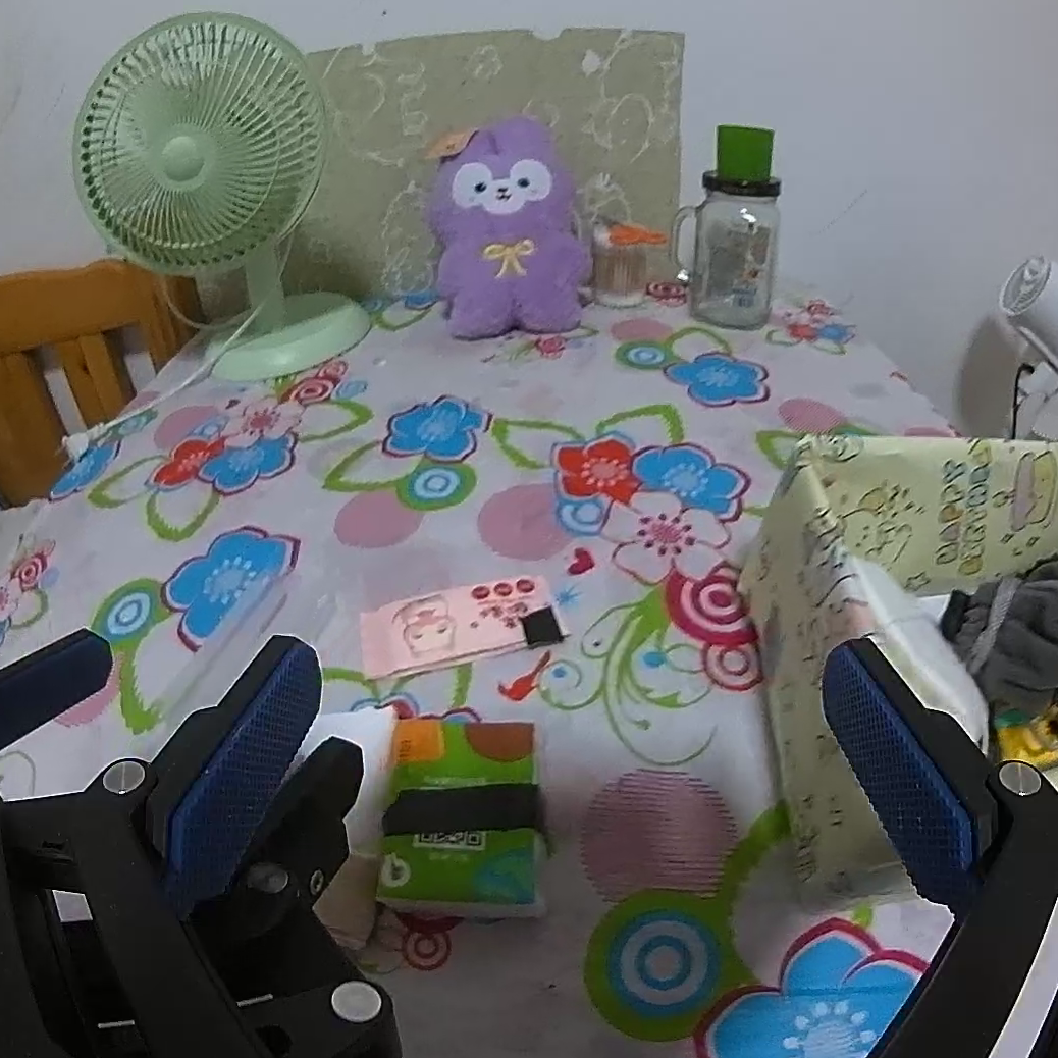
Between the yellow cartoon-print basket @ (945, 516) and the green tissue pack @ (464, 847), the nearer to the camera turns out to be the green tissue pack.
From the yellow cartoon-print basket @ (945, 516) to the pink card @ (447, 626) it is 22.6 cm.
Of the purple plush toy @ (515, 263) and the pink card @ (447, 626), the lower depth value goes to the pink card.
